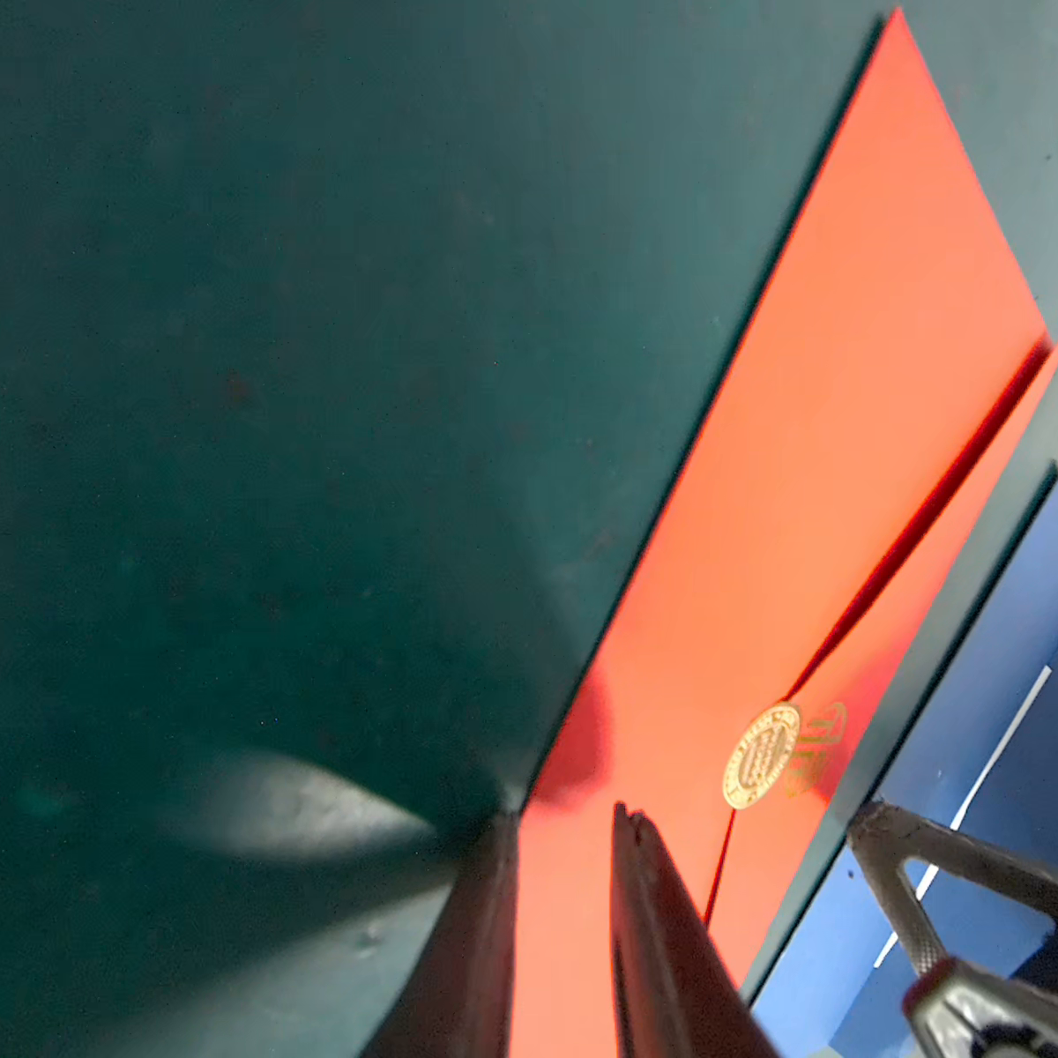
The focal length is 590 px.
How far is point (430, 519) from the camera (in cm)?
7.0
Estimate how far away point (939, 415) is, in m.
0.129
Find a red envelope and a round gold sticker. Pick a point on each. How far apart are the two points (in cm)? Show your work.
Red envelope: at (893, 365), depth ≈ 11.3 cm
Round gold sticker: at (758, 762), depth ≈ 13.4 cm
Offset in the image plane ≈ 8.1 cm
Depth offset = 13.4 - 11.3 = 2.1 cm
Distance = sqrt(offset in the image plane^2 + depth offset^2) = sqrt(8.1^2 + 2.1^2) = 8.4 cm
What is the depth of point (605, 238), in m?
0.070
